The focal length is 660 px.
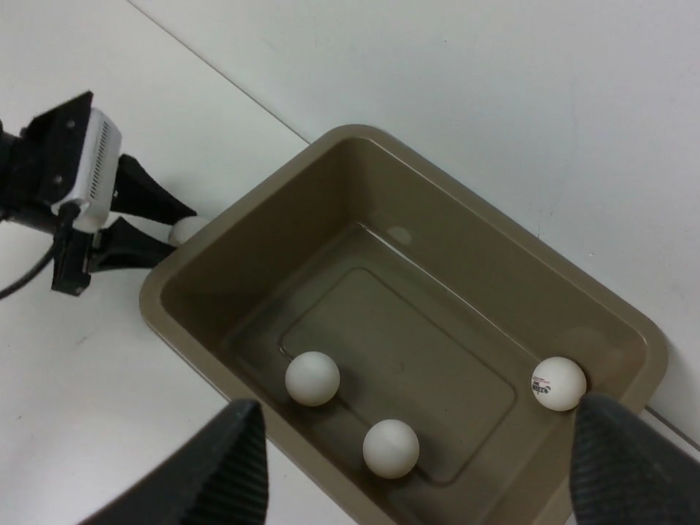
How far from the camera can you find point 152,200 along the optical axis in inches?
20.21

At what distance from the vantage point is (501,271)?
512 millimetres

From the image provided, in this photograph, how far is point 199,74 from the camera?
722 millimetres

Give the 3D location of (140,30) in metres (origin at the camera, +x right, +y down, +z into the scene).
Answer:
(-0.230, -0.256, 0.759)

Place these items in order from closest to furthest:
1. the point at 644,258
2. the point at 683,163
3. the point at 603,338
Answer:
the point at 683,163 → the point at 644,258 → the point at 603,338

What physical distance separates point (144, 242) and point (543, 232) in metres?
0.29

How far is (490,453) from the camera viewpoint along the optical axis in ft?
1.63

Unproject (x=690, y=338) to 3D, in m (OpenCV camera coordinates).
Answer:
(0.232, 0.052, 0.436)

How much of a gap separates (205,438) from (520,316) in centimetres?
45.6

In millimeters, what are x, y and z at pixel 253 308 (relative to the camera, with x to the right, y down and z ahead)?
(-80, 38, 560)

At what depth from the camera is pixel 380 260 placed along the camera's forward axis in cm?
58.9

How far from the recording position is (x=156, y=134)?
2.216 feet

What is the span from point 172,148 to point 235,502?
0.61 m

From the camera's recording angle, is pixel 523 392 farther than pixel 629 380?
Yes

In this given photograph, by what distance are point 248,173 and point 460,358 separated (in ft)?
0.90

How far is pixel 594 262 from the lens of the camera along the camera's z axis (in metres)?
0.46

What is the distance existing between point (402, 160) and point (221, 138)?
0.23m

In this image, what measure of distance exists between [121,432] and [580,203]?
37.3cm

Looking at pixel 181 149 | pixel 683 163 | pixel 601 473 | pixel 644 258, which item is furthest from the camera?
pixel 181 149

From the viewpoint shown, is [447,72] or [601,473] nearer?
[601,473]

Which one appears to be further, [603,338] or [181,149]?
[181,149]

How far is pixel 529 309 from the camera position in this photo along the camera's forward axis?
51.4 centimetres

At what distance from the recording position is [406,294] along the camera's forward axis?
1.872ft
